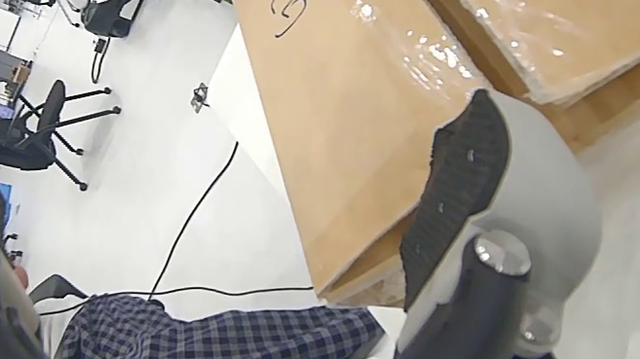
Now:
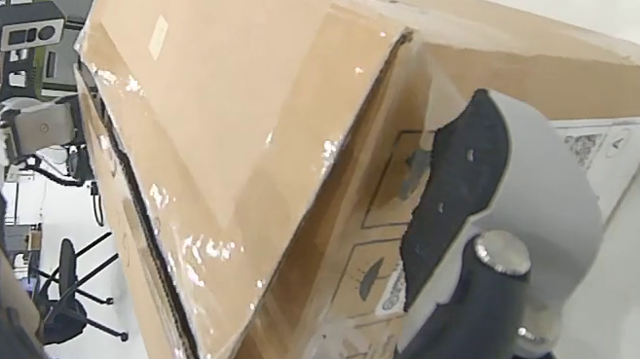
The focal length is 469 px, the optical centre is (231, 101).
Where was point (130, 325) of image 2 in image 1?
[92, 178]
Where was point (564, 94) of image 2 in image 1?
out of view
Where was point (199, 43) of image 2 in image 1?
out of view
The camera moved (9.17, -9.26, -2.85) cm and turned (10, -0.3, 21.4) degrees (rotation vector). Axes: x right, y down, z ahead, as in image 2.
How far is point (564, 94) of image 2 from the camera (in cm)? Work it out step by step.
In image 1: out of view, so can't triangulate
Depth ≈ 13.4 cm
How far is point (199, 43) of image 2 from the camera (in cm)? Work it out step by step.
In image 1: out of view, so can't triangulate
Depth ≈ 19.6 cm
